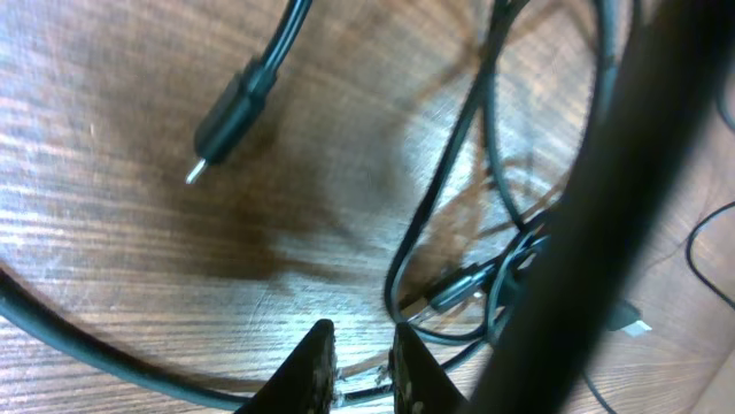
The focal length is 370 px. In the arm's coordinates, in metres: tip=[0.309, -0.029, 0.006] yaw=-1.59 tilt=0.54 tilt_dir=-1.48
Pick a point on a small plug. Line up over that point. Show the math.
Small plug: at (227, 121)
Going straight down, the gripper lands at: (326, 292)
Gap right in the image ≈ -0.023 m
Gap up in the image ≈ 0.055 m
Image right, in the arm's axes = (cos(yaw), sin(yaw)) = (cos(-1.59), sin(-1.59)) = (-0.019, -1.000)
Image up, in the arm's axes = (-sin(yaw), cos(yaw)) = (1.000, -0.019)
Move = gap right · image right + gap up · image up = -0.023 · (-0.019, -1.000) + 0.055 · (1.000, -0.019) = (0.055, 0.022) m
Target = tip + move = (0.309, -0.029) + (0.055, 0.022) = (0.364, -0.007) m
Distance to move = √(0.055² + 0.022²) = 0.059 m
Lined up already (within 0.02 m)? 0.059 ≥ 0.02, so no
